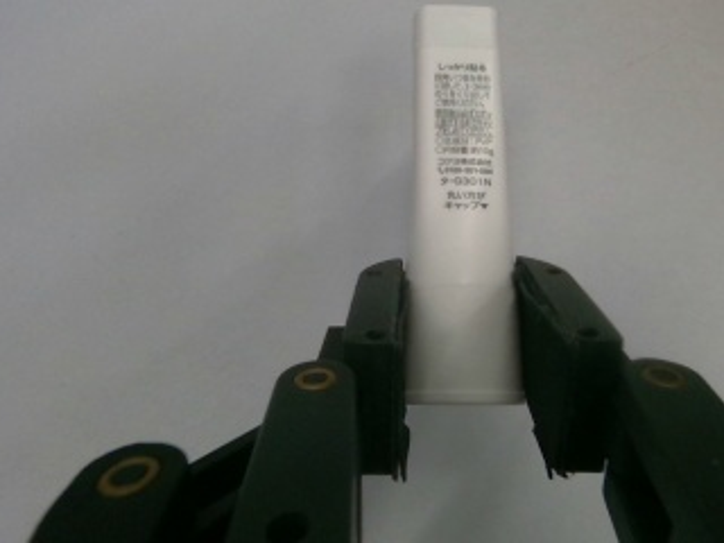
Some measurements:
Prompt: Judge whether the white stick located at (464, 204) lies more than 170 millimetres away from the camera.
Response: nope

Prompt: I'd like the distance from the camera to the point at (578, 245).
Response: 147 millimetres

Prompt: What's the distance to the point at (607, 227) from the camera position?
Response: 149 millimetres

